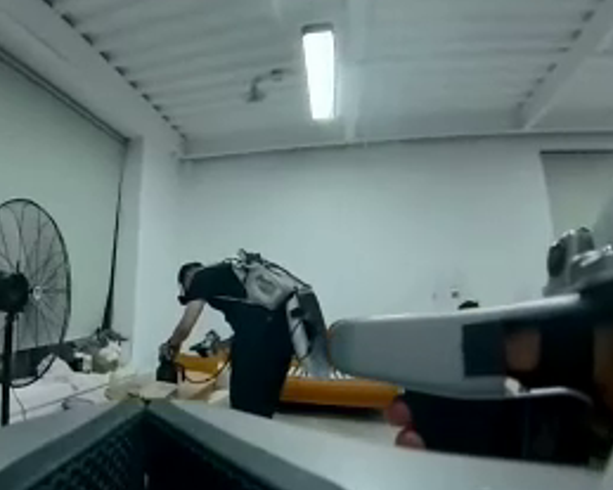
Of the pedestal fan at (15, 294) and the spot at (114, 192), which has the smaller depth?
The pedestal fan at (15, 294).
Which is farther away in this picture, the spot at (102, 353) or the spot at (235, 46)?
The spot at (235, 46).
in the picture how much farther away the spot at (202, 27) is than the spot at (299, 306)
(in cm) Spell it out.
Forty-six centimetres.
